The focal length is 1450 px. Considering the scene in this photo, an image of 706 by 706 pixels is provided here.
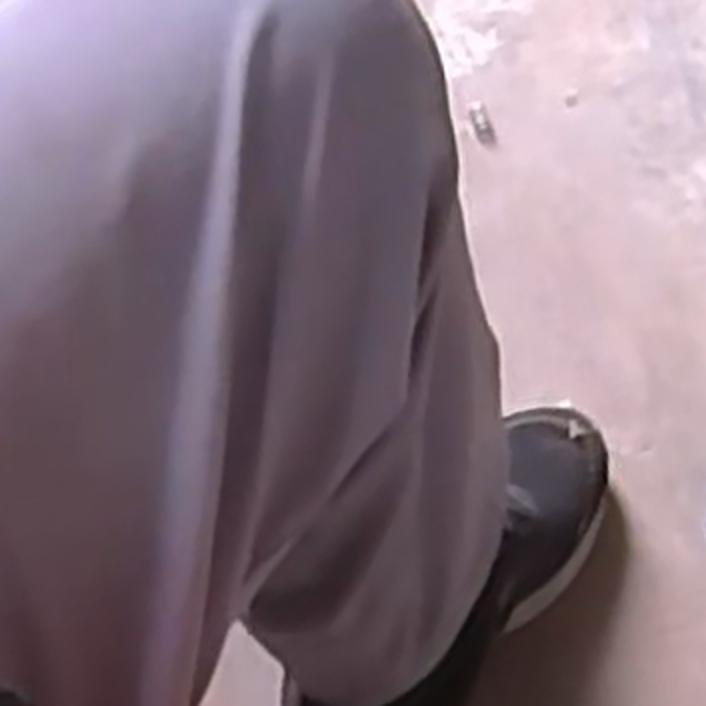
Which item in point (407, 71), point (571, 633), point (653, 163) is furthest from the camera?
point (653, 163)

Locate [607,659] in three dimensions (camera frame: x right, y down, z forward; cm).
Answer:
(14.0, 16.9, 78.3)

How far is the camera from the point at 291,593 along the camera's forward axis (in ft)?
1.834

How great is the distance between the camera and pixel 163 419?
1.200 feet

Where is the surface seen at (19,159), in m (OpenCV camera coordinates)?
(-0.081, -0.047, 0.366)

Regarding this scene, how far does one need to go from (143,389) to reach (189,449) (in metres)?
0.020

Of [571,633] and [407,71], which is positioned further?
[571,633]

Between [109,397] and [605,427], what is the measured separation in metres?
0.506

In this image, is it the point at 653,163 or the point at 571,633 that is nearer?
the point at 571,633

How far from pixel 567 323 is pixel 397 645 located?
11.29 inches

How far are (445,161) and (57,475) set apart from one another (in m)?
0.135

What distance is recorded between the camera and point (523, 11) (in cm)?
92.4

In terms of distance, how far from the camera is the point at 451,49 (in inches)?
35.86

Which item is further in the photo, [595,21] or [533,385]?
[595,21]

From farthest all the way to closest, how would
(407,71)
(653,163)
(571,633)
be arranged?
1. (653,163)
2. (571,633)
3. (407,71)

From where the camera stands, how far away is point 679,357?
0.841 metres

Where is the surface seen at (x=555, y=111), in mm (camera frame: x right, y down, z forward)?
(124, -148, 896)

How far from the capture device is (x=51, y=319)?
1.183 feet

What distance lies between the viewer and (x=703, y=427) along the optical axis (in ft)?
2.701

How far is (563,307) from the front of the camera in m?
0.853

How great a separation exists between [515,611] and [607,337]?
7.41 inches

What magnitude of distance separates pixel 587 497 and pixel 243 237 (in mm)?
444

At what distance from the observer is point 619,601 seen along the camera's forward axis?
0.794 meters
